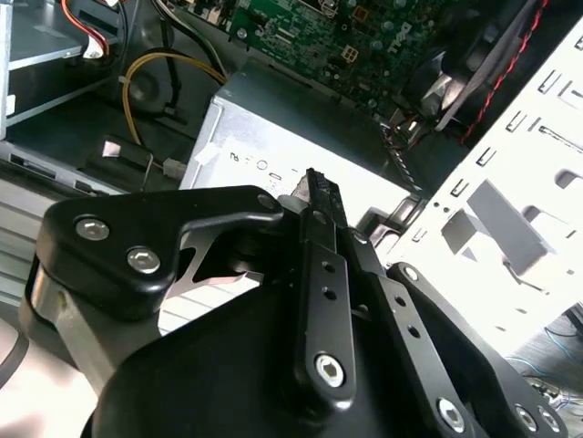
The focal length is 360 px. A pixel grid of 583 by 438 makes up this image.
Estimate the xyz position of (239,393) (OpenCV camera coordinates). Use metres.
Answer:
(-0.009, 0.031, 0.062)

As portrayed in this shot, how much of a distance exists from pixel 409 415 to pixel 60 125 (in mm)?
308

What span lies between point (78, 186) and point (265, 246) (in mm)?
164

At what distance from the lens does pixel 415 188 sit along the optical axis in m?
0.235

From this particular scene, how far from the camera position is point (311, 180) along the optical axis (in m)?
0.156

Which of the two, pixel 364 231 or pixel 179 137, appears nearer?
pixel 364 231

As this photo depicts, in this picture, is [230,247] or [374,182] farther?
[374,182]

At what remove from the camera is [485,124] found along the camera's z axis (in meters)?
0.194

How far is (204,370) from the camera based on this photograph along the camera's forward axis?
6.3 cm

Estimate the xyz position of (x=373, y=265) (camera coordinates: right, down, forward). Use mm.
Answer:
(26, 16, 113)

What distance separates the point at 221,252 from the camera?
4.35 inches

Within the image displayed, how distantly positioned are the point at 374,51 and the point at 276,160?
16.6 centimetres

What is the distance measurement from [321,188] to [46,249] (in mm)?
102

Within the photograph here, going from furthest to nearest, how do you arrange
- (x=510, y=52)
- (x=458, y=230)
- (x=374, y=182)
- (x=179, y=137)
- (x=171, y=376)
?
(x=458, y=230) > (x=179, y=137) > (x=374, y=182) > (x=510, y=52) > (x=171, y=376)

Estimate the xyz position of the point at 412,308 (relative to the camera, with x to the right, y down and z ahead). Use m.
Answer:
(0.032, 0.024, 0.094)

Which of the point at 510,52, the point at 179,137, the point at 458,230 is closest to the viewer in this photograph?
the point at 510,52

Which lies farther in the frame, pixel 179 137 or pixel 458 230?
pixel 458 230

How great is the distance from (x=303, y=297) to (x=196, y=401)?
0.031 meters

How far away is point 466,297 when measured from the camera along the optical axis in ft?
1.563

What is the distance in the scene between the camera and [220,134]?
210 mm

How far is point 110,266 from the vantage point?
0.070 m

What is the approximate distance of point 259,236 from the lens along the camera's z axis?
113 mm

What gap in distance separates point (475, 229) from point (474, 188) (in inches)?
7.60
